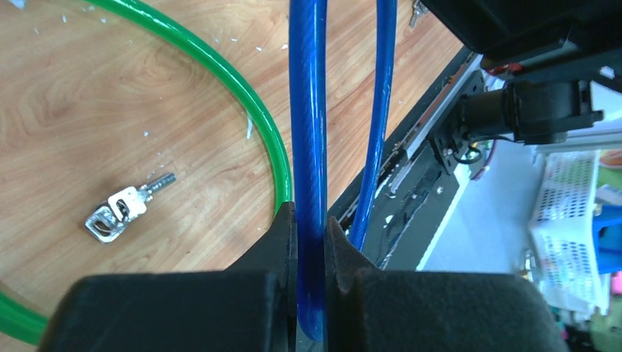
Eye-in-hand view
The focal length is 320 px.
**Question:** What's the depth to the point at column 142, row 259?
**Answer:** I'd estimate 7.5 in.

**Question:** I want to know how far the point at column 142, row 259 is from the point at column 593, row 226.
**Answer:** Approximately 31.0 in.

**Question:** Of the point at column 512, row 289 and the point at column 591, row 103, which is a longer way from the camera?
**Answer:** It's the point at column 591, row 103.

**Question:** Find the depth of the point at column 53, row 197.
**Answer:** It's 6.4 in away.

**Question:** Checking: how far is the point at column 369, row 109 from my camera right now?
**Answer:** About 13.1 in.

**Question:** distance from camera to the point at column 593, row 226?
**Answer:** Its depth is about 24.5 in.

